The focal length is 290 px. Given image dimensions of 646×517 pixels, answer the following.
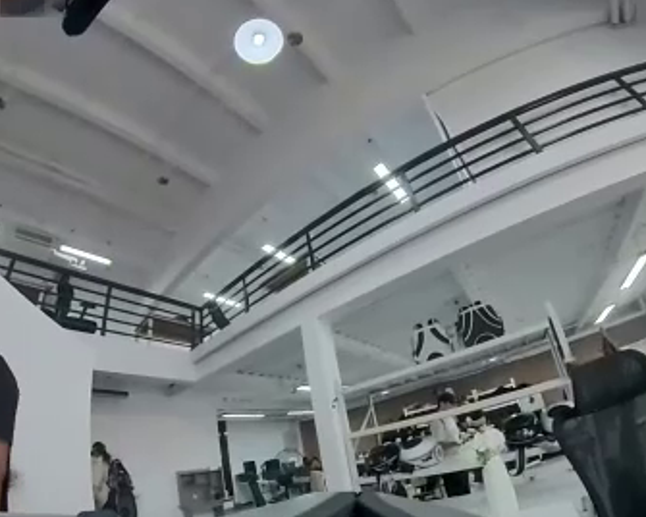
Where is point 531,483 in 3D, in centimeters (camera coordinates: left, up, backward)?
(-177.9, -180.8, -156.5)

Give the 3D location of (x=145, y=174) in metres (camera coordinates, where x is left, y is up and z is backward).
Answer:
(3.433, 1.776, -5.534)

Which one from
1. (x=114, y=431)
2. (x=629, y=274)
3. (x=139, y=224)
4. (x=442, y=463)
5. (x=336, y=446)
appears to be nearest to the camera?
(x=442, y=463)

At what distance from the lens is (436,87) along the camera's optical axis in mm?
3559

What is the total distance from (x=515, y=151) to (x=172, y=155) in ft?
17.394

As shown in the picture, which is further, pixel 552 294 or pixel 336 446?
pixel 552 294

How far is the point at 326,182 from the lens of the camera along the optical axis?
6.231 m

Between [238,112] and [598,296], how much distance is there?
257.96 inches

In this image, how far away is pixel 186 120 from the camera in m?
5.045

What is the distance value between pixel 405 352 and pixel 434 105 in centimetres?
395.1

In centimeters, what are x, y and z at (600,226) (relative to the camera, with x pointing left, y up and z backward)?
(-277.6, 53.9, -229.1)

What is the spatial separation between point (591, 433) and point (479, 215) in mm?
1871

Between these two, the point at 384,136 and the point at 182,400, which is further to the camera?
the point at 384,136

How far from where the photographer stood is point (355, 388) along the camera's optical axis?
2.375 metres

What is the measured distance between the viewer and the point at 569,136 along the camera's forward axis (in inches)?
83.22

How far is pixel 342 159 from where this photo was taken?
19.085 ft

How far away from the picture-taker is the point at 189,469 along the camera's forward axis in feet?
12.946

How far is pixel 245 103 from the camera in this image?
16.008ft

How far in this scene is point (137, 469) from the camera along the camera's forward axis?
3436mm

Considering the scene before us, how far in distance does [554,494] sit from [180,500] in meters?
5.268

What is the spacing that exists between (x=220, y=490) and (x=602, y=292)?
7.284 m

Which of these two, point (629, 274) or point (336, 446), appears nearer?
point (336, 446)

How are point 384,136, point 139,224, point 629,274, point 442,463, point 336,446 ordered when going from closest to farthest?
1. point 442,463
2. point 336,446
3. point 629,274
4. point 384,136
5. point 139,224
